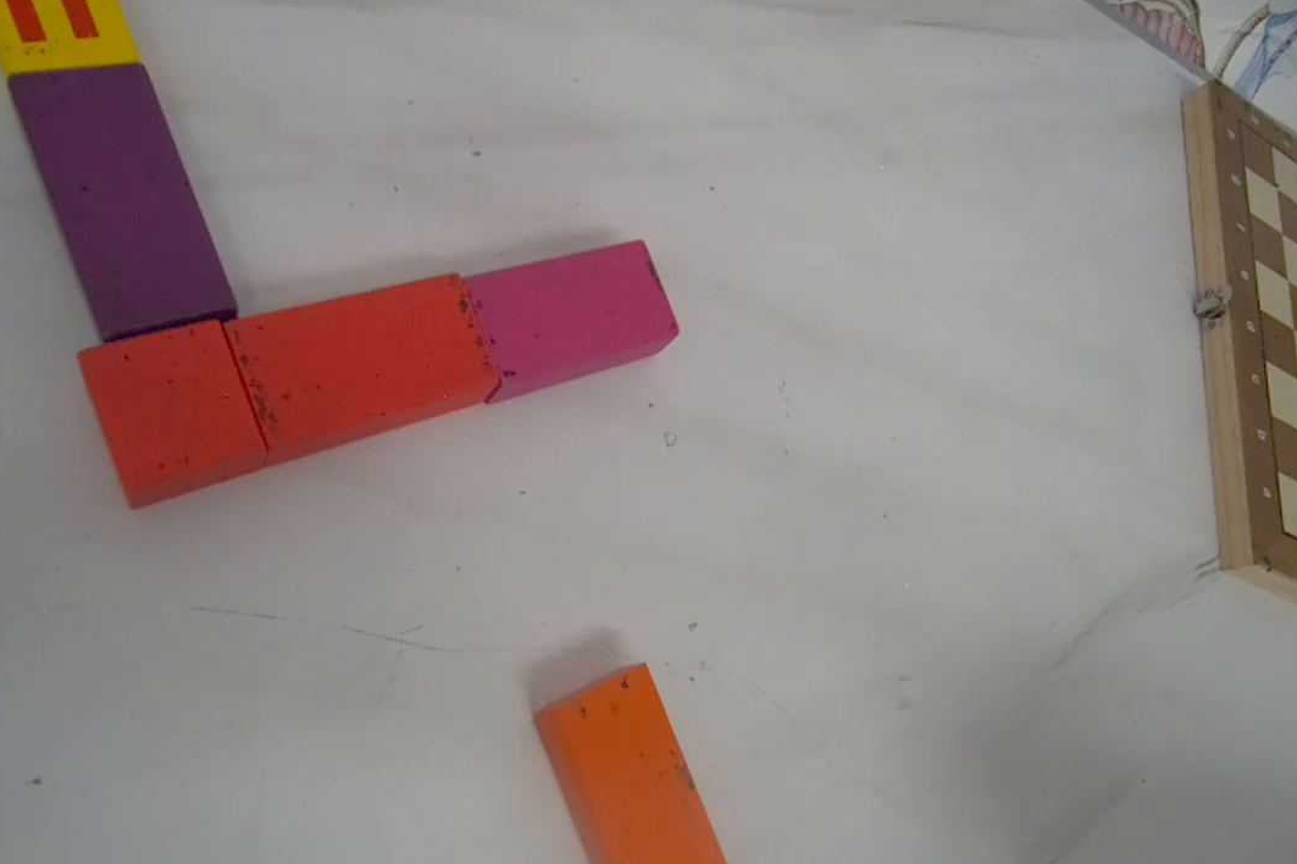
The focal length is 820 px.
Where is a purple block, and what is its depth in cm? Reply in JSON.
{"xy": [144, 256], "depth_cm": 18.0}
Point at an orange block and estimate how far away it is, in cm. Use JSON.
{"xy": [608, 734], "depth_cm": 19.7}
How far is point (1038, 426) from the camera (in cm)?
31.4
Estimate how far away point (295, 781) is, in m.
0.182
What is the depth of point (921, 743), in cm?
25.7
